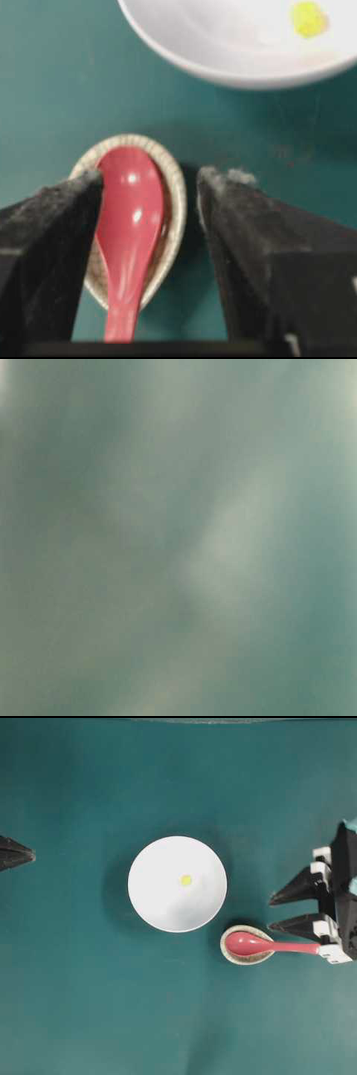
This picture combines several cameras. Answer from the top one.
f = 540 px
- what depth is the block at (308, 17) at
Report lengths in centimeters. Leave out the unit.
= 29
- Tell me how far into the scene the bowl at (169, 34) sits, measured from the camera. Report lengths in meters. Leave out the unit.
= 0.27
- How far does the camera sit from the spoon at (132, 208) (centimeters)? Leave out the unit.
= 26
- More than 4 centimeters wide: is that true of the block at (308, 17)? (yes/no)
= no
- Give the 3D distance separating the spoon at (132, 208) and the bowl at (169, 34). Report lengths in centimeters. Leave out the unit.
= 9
